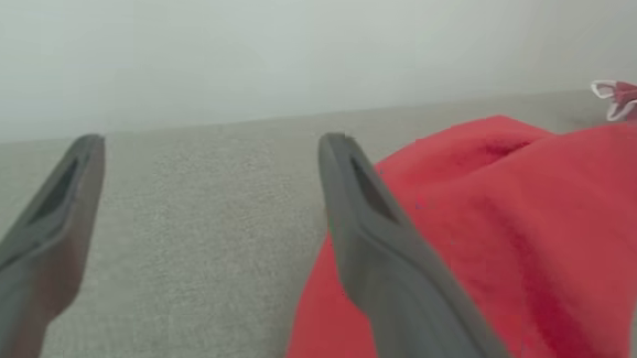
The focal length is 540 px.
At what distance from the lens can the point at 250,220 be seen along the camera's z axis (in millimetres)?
306

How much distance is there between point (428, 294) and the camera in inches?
3.12

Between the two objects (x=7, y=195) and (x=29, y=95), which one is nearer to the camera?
(x=7, y=195)

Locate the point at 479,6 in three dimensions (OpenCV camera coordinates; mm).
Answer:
(192, -210, 673)

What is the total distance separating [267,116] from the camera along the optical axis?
0.607 metres

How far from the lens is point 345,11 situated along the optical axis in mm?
587

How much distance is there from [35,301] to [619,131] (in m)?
0.235

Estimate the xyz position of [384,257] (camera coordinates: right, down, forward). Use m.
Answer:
(0.010, 0.012, 0.085)

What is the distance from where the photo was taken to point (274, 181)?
1.144 feet

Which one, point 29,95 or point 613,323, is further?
point 29,95

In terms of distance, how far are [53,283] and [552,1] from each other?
770 mm

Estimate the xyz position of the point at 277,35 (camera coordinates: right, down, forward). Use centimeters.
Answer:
(-4.3, -15.3, 56.1)

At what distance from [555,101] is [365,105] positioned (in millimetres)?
199

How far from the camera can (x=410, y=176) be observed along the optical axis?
226mm

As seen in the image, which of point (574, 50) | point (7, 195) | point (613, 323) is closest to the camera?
point (613, 323)

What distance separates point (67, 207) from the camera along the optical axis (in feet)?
0.264

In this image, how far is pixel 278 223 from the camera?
310 millimetres

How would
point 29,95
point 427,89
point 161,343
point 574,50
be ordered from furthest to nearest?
point 574,50, point 427,89, point 29,95, point 161,343

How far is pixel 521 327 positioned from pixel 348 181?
12.0 centimetres

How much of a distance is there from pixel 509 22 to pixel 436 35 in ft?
0.359

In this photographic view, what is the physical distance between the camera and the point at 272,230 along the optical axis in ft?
0.995

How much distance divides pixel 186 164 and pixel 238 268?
10.4cm

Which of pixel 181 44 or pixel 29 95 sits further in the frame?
pixel 181 44
